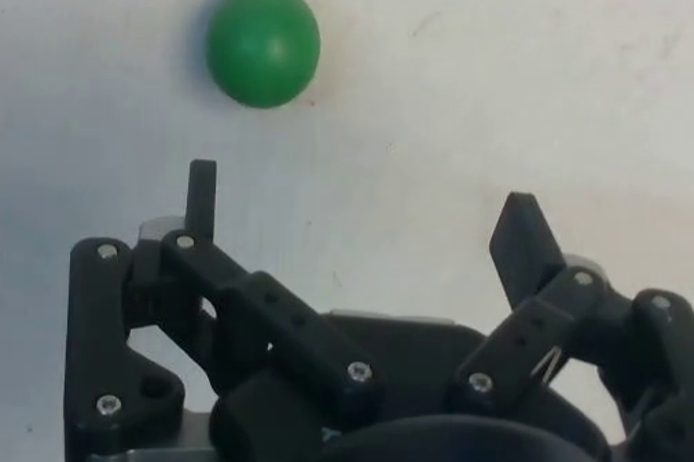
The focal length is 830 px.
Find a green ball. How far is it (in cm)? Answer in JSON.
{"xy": [261, 41], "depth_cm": 29.4}
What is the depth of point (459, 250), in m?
0.395
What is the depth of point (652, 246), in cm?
39.3
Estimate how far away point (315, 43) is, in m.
0.303
